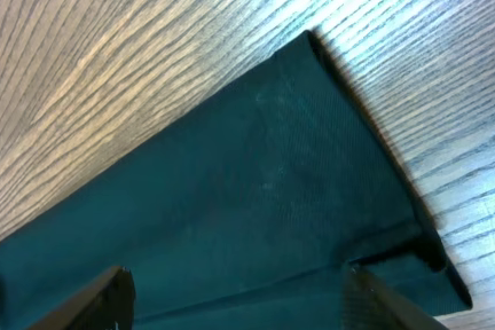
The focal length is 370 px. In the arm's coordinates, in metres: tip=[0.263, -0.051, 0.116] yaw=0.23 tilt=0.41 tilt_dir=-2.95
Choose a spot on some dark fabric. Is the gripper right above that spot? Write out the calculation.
Dark fabric: pixel (258, 197)
Going straight down, the gripper lands at: (324, 139)
Error right in the image ≈ -0.035 m
Error up in the image ≈ -0.046 m
Image right, in the arm's axes = (cos(yaw), sin(yaw)) = (cos(0.23), sin(0.23)) = (0.974, 0.228)
Image up, in the arm's axes = (-sin(yaw), cos(yaw)) = (-0.228, 0.974)
Move = error right × image right + error up × image up = -0.035 × (0.974, 0.228) + (-0.046) × (-0.228, 0.974) = (-0.024, -0.053) m
Goal = tip + move = (0.263, -0.051) + (-0.024, -0.053) = (0.239, -0.104) m
Distance to move = √((-0.024)² + (-0.053)²) = 0.058 m
Lined up (within 0.02 m)? 0.058 ≥ 0.02, so no
